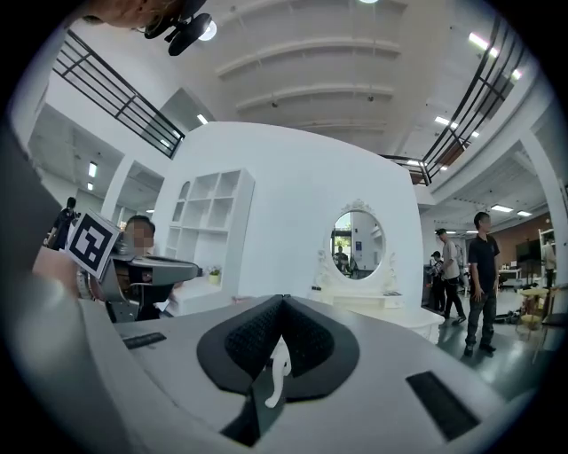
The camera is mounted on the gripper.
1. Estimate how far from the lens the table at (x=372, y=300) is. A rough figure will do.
about 0.76 metres
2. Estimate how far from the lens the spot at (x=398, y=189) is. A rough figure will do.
about 1.02 metres
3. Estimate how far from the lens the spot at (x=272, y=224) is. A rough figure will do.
about 1.25 metres
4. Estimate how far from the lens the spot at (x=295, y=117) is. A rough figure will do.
about 3.99 metres
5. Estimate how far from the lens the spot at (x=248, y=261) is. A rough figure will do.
about 1.23 metres
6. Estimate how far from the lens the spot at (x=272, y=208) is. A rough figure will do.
about 1.30 metres
